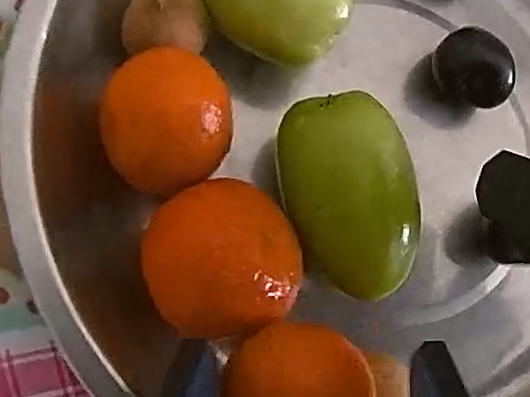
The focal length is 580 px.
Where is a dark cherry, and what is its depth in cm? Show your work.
Pixel: (473, 66)
Opposite edges: (473, 26), (473, 106)
Apparent size = 106 - 26 = 80 px
Real size ≈ 2.6 cm
Depth = focal length * real size / apparent size = 580 * 2.6 / 80 = 18.9 cm
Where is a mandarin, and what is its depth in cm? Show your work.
Pixel: (163, 110)
Opposite edges: (104, 148), (227, 90)
Apparent size = sqrt((227 - 104)^2 + (148 - 90)^2) = 136 px
Real size ≈ 3.3 cm
Depth = focal length * real size / apparent size = 580 * 3.3 / 136 = 14.1 cm
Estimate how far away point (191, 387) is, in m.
0.097
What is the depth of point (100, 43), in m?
0.147
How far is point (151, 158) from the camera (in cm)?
13.1
